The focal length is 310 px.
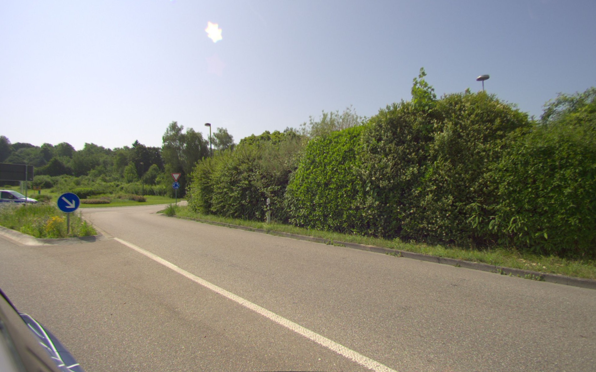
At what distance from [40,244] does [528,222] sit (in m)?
11.8

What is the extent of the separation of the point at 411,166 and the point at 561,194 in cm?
301

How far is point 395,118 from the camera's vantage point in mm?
8022

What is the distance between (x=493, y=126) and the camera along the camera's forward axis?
667cm

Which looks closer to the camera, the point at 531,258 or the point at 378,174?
the point at 531,258

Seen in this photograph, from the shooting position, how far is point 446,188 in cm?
712

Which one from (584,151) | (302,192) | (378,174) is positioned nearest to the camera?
(584,151)

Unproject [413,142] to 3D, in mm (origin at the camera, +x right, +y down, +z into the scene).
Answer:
(3023, -1035, 7821)

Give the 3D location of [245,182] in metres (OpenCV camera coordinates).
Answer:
(-2.08, -0.12, 13.46)

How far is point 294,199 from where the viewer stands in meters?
11.3

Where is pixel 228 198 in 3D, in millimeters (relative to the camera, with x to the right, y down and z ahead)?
(-3071, 640, 14610)

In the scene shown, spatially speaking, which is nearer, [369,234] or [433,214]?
[433,214]

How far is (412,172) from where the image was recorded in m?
7.70

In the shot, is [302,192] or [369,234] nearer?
[369,234]

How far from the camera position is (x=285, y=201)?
12098 mm

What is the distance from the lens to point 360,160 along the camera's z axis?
896cm

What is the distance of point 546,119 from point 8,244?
1485 cm

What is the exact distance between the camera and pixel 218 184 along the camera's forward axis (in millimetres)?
15154

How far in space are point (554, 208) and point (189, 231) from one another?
12.3 m

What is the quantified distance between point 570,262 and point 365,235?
4.35m

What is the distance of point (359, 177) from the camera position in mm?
8775

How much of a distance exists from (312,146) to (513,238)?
6.70m

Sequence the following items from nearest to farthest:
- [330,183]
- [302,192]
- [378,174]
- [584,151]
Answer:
[584,151]
[378,174]
[330,183]
[302,192]
